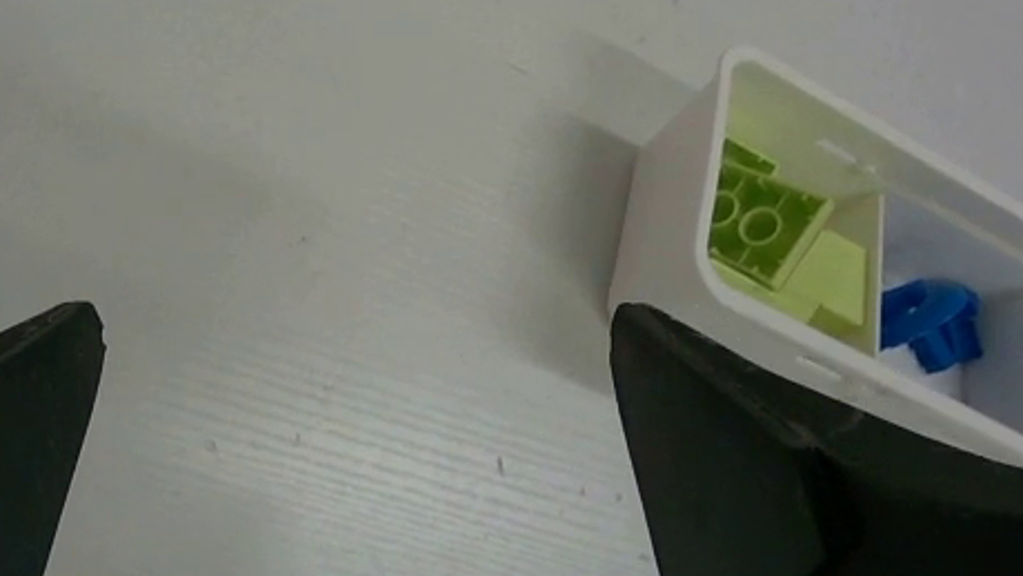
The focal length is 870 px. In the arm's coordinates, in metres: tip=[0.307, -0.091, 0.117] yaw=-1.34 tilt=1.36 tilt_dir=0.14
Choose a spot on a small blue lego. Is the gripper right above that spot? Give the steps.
Small blue lego: at (926, 314)
Where the gripper would land: (232, 447)
Error right in the image ~ 0.241 m
Error up in the image ~ 0.056 m
Image right, in the arm's axes = (cos(yaw), sin(yaw)) = (cos(-1.34), sin(-1.34)) = (0.229, -0.973)
Image up, in the arm's axes = (-sin(yaw), cos(yaw)) = (0.973, 0.229)
Move = error right * image right + error up * image up = 0.241 * (0.229, -0.973) + 0.056 * (0.973, 0.229) = (0.110, -0.222) m
Target = tip + move = (0.307, -0.091) + (0.110, -0.222) = (0.417, -0.313) m
Distance to move = sqrt(0.110**2 + (-0.222)**2) = 0.248 m
Lined up (within 0.02 m)? 0.248 >= 0.02, so no
